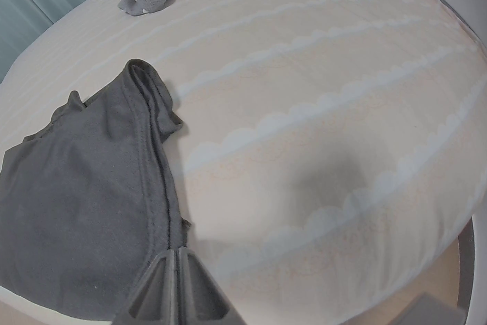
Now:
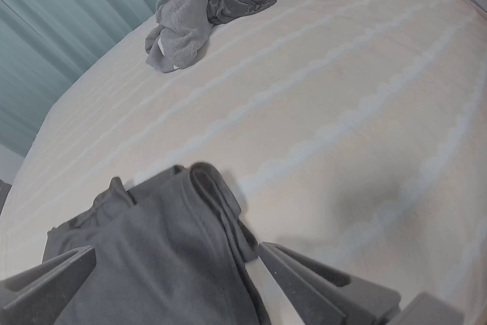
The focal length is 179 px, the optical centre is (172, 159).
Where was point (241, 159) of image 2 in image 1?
[183, 72]
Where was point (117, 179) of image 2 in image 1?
[75, 92]
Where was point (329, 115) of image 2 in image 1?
[263, 45]
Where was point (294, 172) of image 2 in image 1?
[224, 79]
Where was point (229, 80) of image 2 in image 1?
[188, 20]
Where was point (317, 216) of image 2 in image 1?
[239, 107]
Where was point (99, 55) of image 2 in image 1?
[74, 5]
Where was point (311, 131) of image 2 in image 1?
[244, 53]
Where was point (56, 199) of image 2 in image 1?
[17, 130]
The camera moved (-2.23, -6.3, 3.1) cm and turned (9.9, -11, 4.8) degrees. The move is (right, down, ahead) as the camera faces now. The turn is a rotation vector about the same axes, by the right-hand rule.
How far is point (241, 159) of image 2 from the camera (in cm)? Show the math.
In image 1: (183, 72)
Lens distortion: too large to triangulate
Estimated depth ≈ 15.6 cm
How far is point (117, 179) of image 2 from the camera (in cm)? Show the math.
In image 1: (75, 92)
Lens distortion: too large to triangulate
Estimated depth ≈ 21.6 cm
